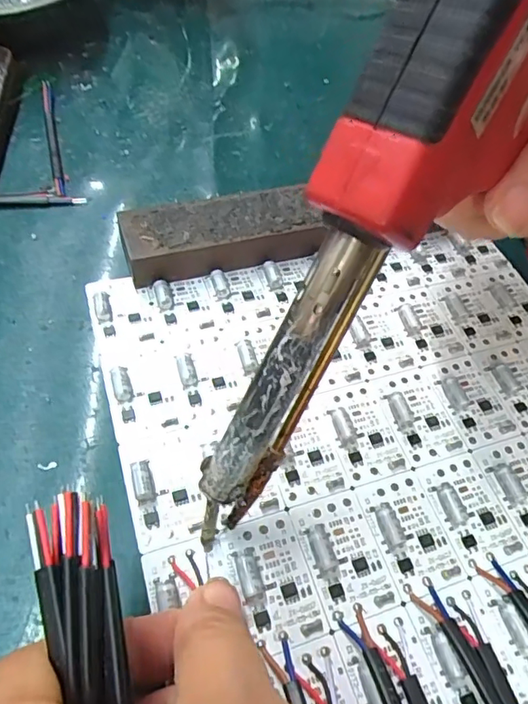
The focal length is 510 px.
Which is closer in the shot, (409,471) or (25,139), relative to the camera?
(409,471)

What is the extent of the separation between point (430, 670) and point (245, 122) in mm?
286

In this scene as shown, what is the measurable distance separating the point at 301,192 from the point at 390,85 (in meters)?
0.134

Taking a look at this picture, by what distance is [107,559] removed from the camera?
114 millimetres

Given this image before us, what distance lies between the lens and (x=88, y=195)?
0.260 meters

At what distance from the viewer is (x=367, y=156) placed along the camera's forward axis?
0.120m

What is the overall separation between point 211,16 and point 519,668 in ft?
1.414

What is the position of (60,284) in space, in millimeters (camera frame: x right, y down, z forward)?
(-90, -30, 228)

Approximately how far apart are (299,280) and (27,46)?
0.745 feet

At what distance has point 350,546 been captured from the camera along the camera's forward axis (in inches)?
6.88

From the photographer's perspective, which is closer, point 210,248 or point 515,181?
point 515,181

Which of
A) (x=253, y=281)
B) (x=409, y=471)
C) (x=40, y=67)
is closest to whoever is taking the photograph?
(x=409, y=471)

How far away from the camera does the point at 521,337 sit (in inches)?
9.25

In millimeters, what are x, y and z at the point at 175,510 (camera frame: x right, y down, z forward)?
(-30, 54, 175)

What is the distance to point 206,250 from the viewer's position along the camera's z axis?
224 mm

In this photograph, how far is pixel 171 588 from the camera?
0.156 meters

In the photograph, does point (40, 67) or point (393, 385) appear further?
point (40, 67)

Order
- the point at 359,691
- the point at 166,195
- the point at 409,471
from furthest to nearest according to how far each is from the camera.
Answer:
the point at 166,195 > the point at 409,471 > the point at 359,691

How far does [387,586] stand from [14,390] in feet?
0.500

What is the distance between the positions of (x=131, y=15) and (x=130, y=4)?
0.052 ft

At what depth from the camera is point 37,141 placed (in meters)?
0.282

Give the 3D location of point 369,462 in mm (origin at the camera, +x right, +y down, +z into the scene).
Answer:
(40, 41, 193)

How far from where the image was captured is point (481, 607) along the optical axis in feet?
0.551
